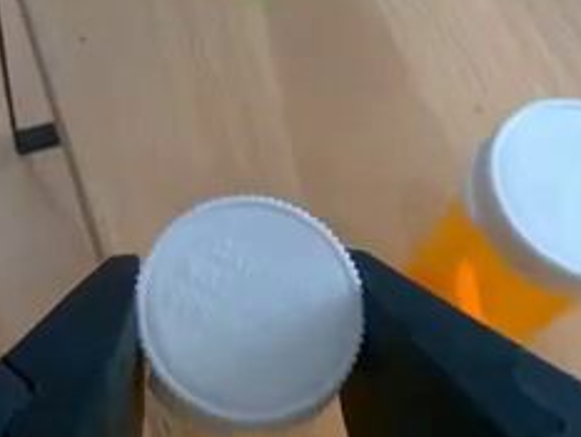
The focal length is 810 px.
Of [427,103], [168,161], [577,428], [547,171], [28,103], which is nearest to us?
[577,428]

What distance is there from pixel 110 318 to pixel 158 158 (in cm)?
8.9

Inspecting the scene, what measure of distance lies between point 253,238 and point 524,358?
32mm

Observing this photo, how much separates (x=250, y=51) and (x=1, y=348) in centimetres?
16.6

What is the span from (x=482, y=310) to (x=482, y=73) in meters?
0.081

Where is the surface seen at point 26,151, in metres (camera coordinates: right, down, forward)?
(-0.110, -0.028, 0.322)

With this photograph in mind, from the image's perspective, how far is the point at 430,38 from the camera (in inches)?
7.79

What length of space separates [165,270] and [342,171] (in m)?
0.089

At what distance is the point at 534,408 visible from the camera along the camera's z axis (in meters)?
0.070

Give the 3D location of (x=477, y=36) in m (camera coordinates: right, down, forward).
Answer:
(0.044, -0.045, 0.201)

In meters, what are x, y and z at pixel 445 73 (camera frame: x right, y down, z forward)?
(0.035, -0.034, 0.194)

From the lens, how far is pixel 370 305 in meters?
0.093

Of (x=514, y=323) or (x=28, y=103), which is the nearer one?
(x=514, y=323)

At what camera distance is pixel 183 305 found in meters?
0.091

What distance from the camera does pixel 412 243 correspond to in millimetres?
174

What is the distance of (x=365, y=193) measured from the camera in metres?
0.176

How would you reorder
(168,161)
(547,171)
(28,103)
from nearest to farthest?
(547,171), (168,161), (28,103)

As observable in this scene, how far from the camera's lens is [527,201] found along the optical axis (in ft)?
0.356

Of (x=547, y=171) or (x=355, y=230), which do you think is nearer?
(x=547, y=171)

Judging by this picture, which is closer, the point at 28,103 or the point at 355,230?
the point at 355,230

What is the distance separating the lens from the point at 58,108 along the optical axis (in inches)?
6.63

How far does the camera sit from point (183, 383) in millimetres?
88
